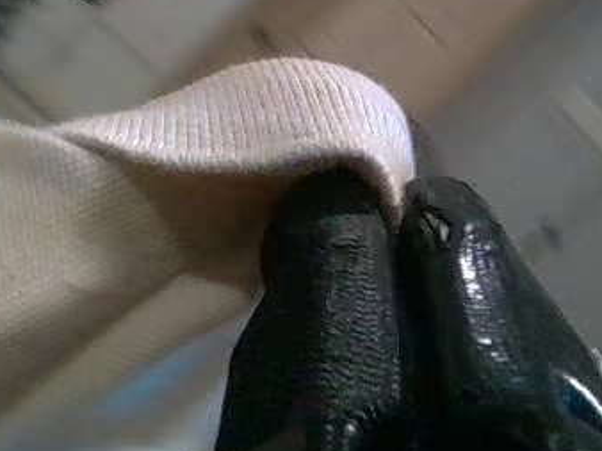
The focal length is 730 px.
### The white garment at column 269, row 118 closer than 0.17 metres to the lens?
Yes.

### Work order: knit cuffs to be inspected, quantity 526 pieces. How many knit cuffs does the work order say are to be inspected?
The work order calls for 526 pieces to be inspected.

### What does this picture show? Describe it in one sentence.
Two shiny black gripper fingers are at the edge of a folded piece of pale, cream-coloured ribbed fabric, with a blurry brown and grey background behind.

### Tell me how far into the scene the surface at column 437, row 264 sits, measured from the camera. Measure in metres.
Approximately 0.070 metres.

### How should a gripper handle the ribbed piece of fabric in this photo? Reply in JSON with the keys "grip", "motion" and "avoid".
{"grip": "pinch the folded edge gently but firmly between the fingertips", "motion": "lift slowly and let the loose cloth hang freely", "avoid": "tugging hard, which could stretch the ribbed knit"}

